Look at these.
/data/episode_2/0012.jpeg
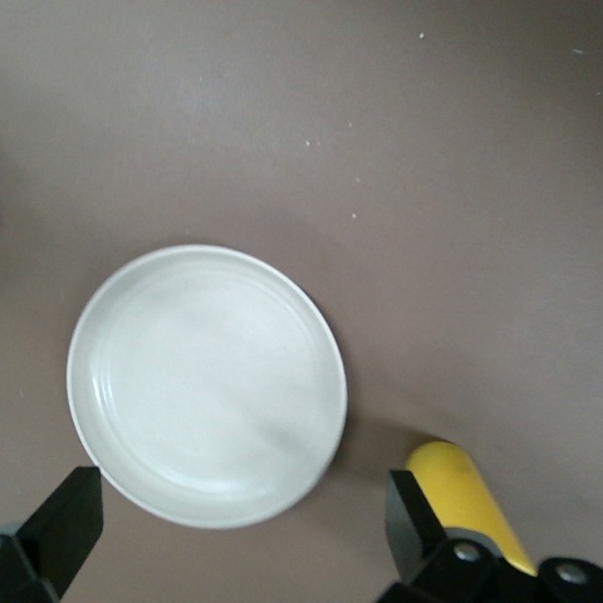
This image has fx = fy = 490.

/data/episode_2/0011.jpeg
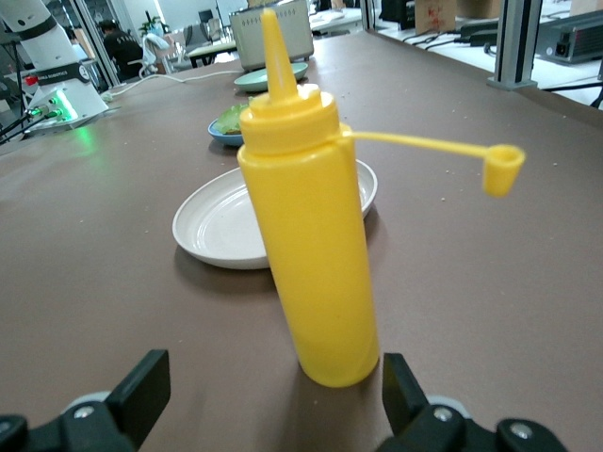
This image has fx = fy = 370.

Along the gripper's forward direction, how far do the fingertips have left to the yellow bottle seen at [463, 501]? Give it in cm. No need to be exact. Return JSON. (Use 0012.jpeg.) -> {"value_cm": 9}
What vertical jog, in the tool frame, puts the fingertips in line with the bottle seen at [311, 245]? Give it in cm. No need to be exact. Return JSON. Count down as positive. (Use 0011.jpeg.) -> {"down_cm": -5}
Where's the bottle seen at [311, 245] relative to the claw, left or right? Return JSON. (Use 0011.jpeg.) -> {"value": "right"}
